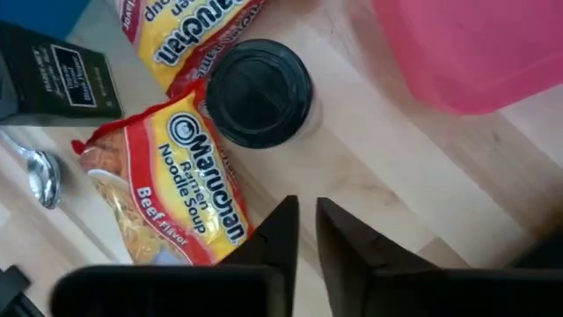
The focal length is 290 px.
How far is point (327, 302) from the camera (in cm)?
22.7
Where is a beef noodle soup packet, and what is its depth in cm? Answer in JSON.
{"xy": [168, 180], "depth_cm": 20.3}
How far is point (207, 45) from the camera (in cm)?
20.0
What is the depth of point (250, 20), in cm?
20.0
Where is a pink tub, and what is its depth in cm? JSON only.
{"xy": [479, 47], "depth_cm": 19.1}
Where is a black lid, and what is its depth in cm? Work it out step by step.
Position in the image: (262, 92)
Opposite edges: (225, 135), (294, 52)
Apparent size = √((294 - 225)² + (135 - 52)²) = 108 px
Actual size ≈ 4.4 cm
Depth = focal length × actual size / apparent size = 290 × 4.4 / 108 = 11.8 cm
